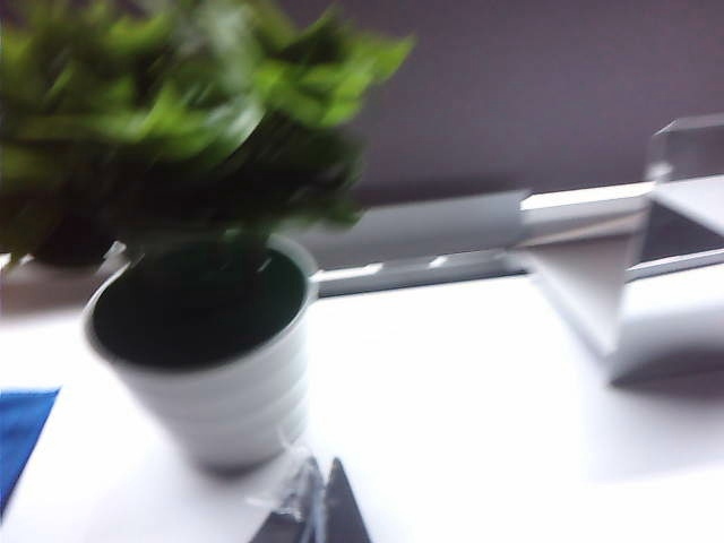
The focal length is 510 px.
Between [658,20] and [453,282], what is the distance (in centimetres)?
35.3

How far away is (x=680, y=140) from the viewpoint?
0.32 metres

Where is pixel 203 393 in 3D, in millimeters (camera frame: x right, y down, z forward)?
(-103, 73, 314)

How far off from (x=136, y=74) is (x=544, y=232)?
521 millimetres

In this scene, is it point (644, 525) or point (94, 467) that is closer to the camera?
point (644, 525)

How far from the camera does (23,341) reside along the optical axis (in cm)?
54.1

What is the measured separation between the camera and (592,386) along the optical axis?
44.0 centimetres

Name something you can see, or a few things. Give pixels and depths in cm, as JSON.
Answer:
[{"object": "white plant pot", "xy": [216, 361], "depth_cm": 31.7}]

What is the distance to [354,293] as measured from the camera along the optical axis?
0.57 m

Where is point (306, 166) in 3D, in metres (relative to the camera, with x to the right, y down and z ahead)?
(-0.033, -0.053, 0.256)

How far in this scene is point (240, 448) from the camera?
14.70 inches

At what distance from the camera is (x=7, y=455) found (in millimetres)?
420

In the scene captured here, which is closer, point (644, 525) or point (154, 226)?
point (154, 226)

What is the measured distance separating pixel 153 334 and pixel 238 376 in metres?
0.08

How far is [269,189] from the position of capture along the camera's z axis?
0.25m

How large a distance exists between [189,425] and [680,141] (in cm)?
36.3

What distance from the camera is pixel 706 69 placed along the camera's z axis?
0.59 meters
